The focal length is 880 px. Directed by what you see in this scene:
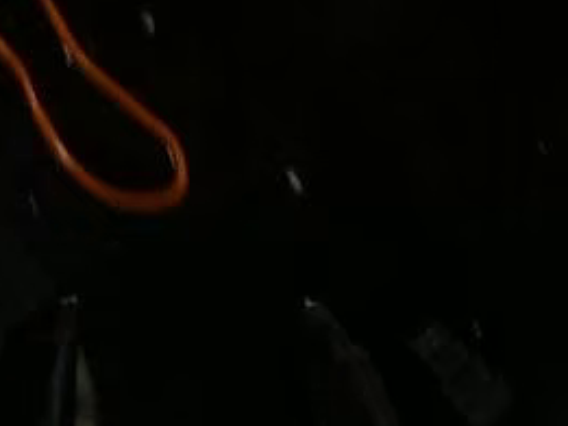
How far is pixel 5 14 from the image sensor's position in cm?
18.3

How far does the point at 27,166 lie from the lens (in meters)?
0.17

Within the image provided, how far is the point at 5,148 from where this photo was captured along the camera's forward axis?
0.558ft

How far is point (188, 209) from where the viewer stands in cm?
18.8

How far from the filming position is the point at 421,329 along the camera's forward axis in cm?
20.4

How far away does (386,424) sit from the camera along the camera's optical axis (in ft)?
0.29

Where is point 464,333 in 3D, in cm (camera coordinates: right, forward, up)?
(4.0, 21.1, -2.7)

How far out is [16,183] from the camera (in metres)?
0.17

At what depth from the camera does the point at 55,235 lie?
169 millimetres

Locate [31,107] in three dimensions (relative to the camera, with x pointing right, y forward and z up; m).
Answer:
(-0.053, 0.177, 0.022)

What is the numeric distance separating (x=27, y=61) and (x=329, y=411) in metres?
0.12

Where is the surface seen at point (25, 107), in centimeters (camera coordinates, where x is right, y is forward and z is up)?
(-5.4, 17.7, 2.2)

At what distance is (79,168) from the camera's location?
0.18 meters
